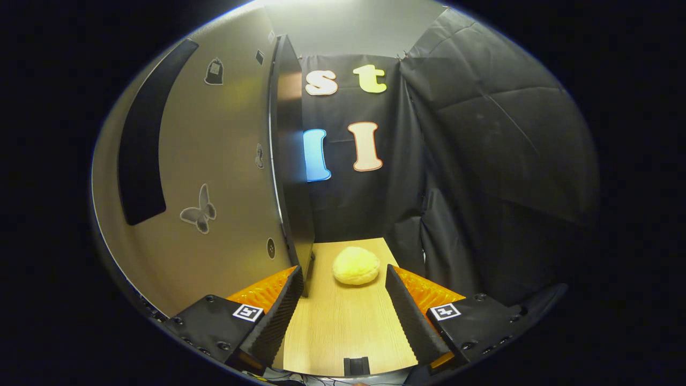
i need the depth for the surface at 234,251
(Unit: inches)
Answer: Somewhere near 6.0in.
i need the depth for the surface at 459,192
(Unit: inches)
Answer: Somewhere near 21.5in.
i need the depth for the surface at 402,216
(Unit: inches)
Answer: Somewhere near 32.3in.
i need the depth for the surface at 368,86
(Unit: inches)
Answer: Somewhere near 28.1in.
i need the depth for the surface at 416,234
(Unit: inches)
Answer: Somewhere near 31.2in.
